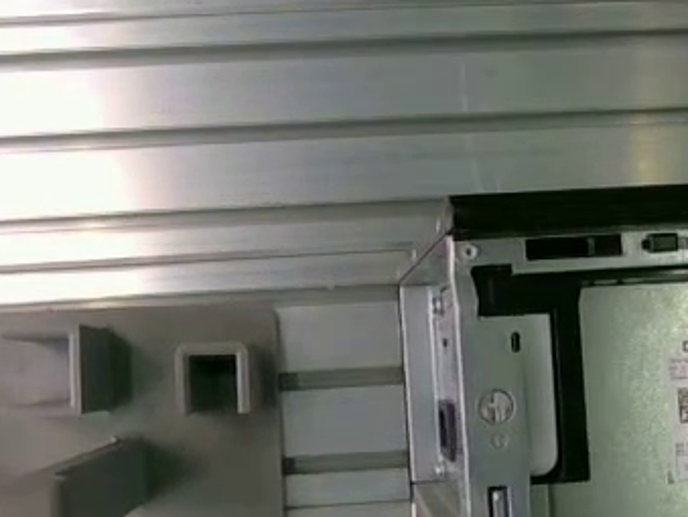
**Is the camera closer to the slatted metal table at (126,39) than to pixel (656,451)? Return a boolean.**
false

